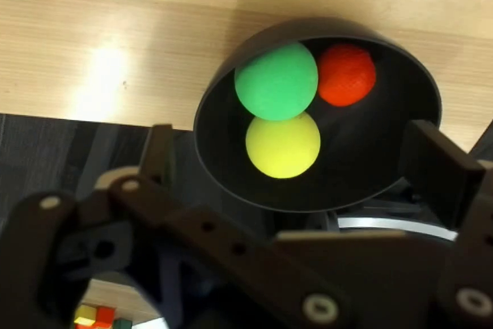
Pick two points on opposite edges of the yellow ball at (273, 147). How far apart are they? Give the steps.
Physical size: about 5.7 cm
Edges: (246, 150), (320, 143)
Size in the image = sqrt((320 - 246)^2 + (150 - 143)^2) = 74 px
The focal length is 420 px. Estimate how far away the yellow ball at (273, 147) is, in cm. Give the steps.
Distance from the camera = focal length * physical size / size in the image = 420 * 5.7 / 74 = 32.4 cm
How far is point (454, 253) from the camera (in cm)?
7.9
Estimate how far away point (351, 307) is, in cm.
6.7
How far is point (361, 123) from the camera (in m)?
0.35
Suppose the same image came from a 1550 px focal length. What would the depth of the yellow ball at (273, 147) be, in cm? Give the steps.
Distance from the camera = focal length * physical size / size in the image = 1550 * 5.7 / 74 = 119.4 cm
